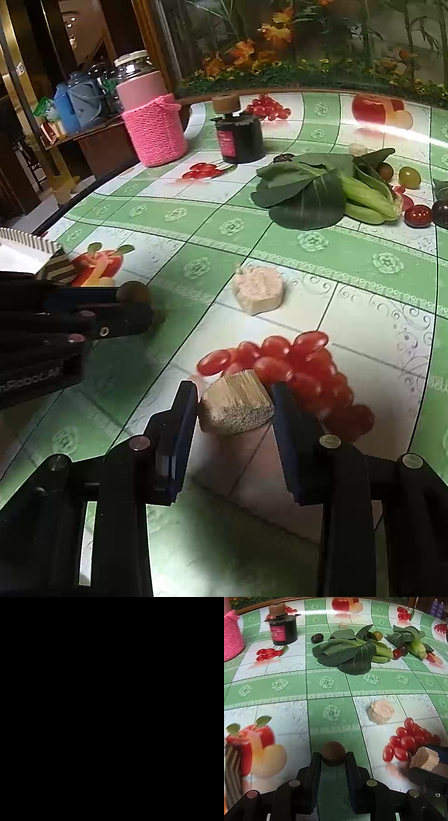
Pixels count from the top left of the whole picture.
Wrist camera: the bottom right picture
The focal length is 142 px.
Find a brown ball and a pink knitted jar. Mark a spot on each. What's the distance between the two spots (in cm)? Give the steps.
Brown ball: at (333, 754), depth ≈ 11.3 cm
Pink knitted jar: at (224, 636), depth ≈ 18.1 cm
Difference across the image ≈ 29.0 cm
Depth difference = 18.1 − 11.3 = 6.8 cm
Distance = √(difference across the image² + depth difference²) = √(29.0² + 6.8²) = 29.8 cm
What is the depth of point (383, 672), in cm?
21.4
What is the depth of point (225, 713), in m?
0.160
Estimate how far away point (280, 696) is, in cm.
17.8
